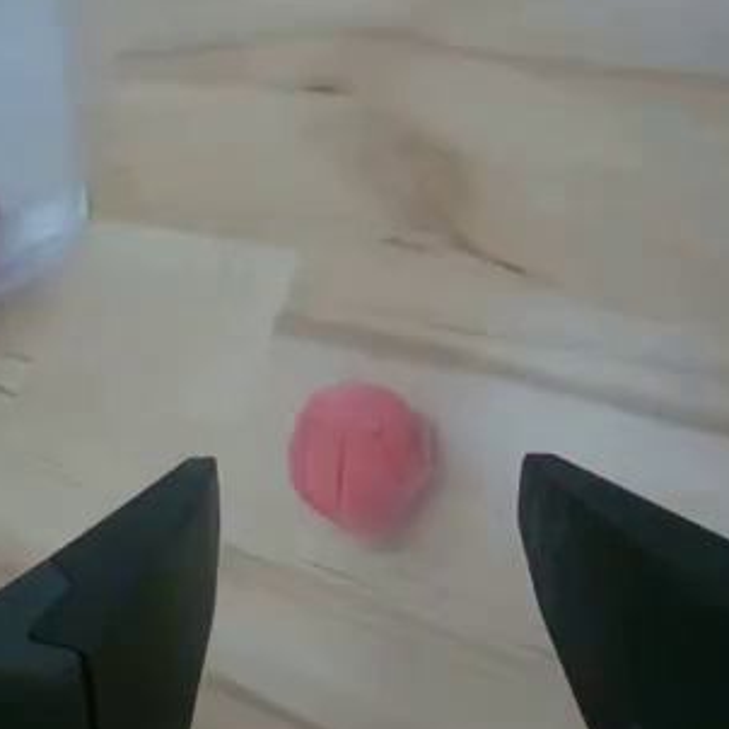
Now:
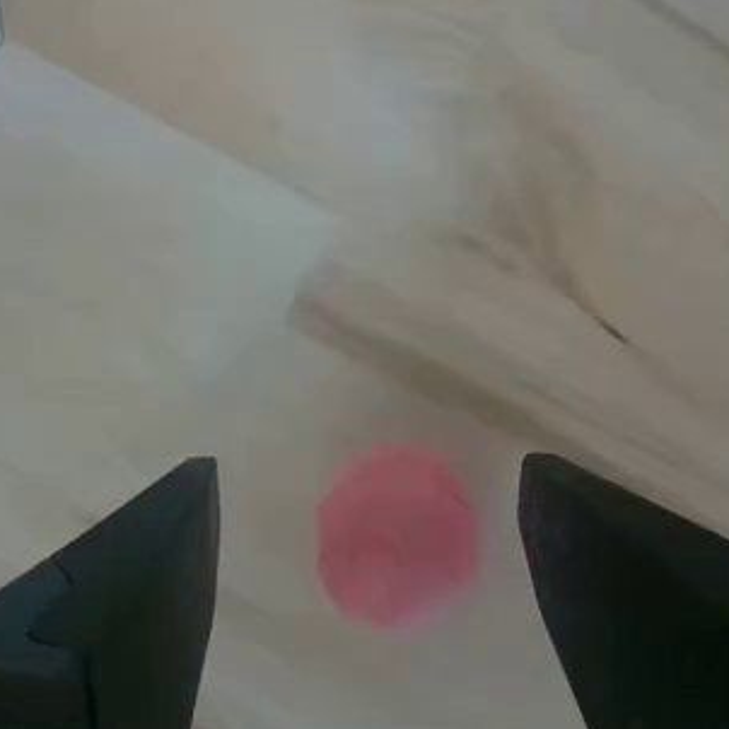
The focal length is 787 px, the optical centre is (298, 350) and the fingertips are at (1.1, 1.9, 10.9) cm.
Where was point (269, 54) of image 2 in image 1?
[245, 170]
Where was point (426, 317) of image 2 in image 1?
[371, 301]
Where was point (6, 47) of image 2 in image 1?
[91, 219]
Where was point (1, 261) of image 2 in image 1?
[92, 350]
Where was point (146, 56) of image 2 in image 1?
[173, 196]
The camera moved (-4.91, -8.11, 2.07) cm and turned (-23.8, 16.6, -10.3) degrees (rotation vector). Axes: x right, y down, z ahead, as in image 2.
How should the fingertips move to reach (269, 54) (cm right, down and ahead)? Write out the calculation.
Match in image 1: (245, 170)
Lens distortion: small
Without the rotation = (245, 170) rotated by (23.8, -16.6, 10.3) degrees = (42, -299)
Disparity in y = -299 - 54 = -353 px
Pixels from centre = -299 - 350 = -649 px
Depth = (focal length × move down - pixels from centre × move ahead) / disparity = (787 × (-8.11) - (-649) × 2.07) / (-353) = (-6382.57 - (-1343.43)) / (-353) = -5039.14 / (-353) = 14.3 cm
Right of the camera = (x - centre x) × depth / focal length = (269 - 298) × 14.3 / 787 = -0.5 cm
Down from the camera = (y - centre y) × depth / focal length = (54 - 350) × 14.3 / 787 = -5.4 cm
Offset = (right, down, depth) - fingertips = (-0.5, -5.4, 14.3) - (1.1, 1.9, 10.9) = (-1.6, -7.3, 3.4) cm
Between the fingers? no
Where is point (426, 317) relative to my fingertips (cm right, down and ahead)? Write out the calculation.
Match in image 1: (371, 301)
Lens distortion: small
Without the rotation = (371, 301) rotated by (23.8, -16.6, 10.3) degrees = (175, -67)
Disparity in y = -67 - 317 = -384 px
Pixels from centre = -67 - 350 = -417 px
Depth = (focal length × move down - pixels from centre × move ahead) / disparity = (787 × (-8.11) - (-417) × 2.07) / (-384) = (-6382.57 - (-863.19)) / (-384) = -5519.38 / (-384) = 14.4 cm
Right of the camera = (x - centre x) × depth / focal length = (426 - 298) × 14.4 / 787 = 2.3 cm
Down from the camera = (y - centre y) × depth / focal length = (317 - 350) × 14.4 / 787 = -0.6 cm
Offset = (right, down, depth) - fingertips = (2.3, -0.6, 14.4) - (1.1, 1.9, 10.9) = (1.2, -2.5, 3.5) cm
Between the fingers? no
